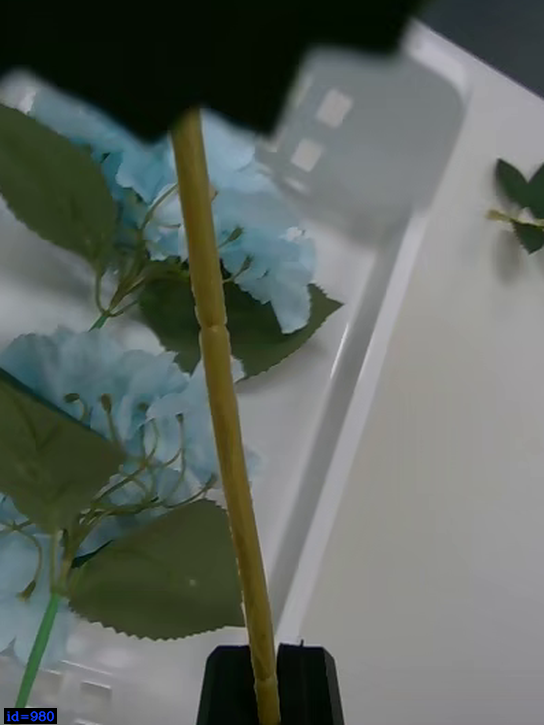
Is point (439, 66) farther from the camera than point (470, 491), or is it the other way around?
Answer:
point (470, 491)
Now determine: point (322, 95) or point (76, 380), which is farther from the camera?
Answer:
point (322, 95)
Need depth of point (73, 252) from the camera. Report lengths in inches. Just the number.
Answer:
11.6
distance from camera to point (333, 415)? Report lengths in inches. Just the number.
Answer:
12.7
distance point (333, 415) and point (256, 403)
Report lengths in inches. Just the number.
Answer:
1.8
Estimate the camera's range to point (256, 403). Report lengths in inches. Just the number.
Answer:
12.9
